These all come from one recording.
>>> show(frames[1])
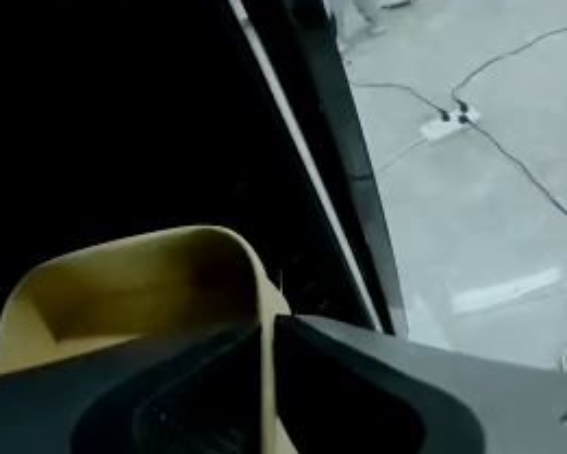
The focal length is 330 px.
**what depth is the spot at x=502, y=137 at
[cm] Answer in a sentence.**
Along the camera's viewing axis, the spot at x=502, y=137 is 101.3 centimetres out.

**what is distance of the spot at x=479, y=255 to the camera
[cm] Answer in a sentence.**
As far as I can tell, the spot at x=479, y=255 is 84.7 centimetres from the camera.

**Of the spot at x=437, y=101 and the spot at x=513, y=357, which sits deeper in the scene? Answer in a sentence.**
Between the spot at x=513, y=357 and the spot at x=437, y=101, the one that lies farther from the camera is the spot at x=437, y=101.

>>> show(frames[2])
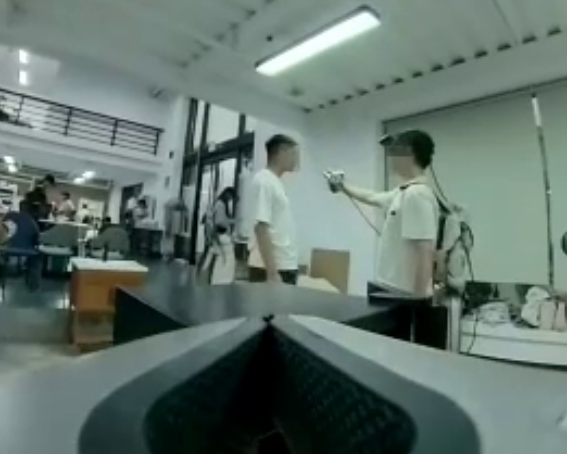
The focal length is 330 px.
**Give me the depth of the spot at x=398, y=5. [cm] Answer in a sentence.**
Along the camera's viewing axis, the spot at x=398, y=5 is 204.9 centimetres out.

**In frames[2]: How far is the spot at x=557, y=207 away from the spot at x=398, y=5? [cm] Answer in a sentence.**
The actual distance between the spot at x=557, y=207 and the spot at x=398, y=5 is close to 226.9 centimetres.

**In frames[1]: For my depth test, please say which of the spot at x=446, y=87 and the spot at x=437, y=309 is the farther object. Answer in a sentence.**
Checking the spot at x=446, y=87 against the spot at x=437, y=309, the farther from the camera turns out to be the spot at x=446, y=87.

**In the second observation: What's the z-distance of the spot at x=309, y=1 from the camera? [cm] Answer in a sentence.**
The range from the camera to the spot at x=309, y=1 is 198.8 centimetres.

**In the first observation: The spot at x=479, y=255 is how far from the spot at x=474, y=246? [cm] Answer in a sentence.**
distance from the spot at x=474, y=246 to the spot at x=479, y=255 is roughly 2.8 centimetres

